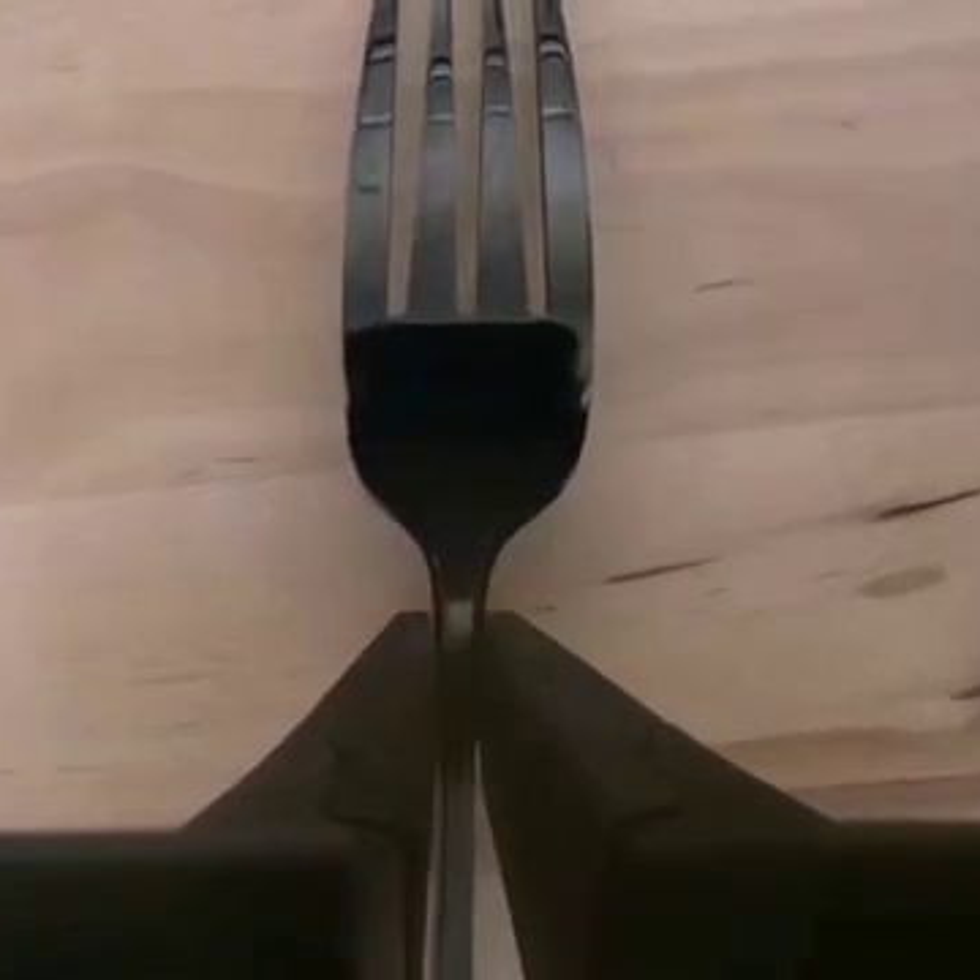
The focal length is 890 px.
What planar move lines the claw up with the dark fork at pixel (458,409), no forward motion?
1: 0.2 cm to the left and 3.1 cm down
2: 0.2 cm to the left and 3.1 cm up
Answer: 2
